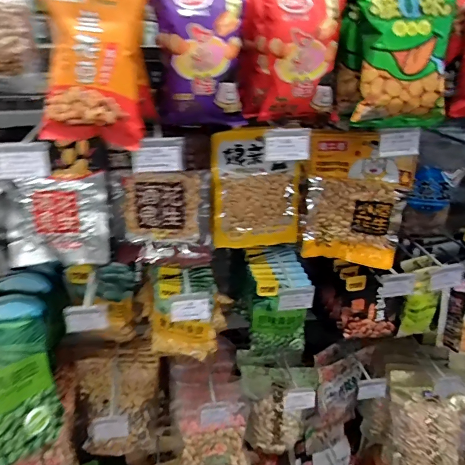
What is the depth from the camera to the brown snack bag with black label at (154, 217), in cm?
67.0
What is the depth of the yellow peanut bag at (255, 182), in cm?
68.1
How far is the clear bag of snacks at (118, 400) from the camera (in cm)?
89.2
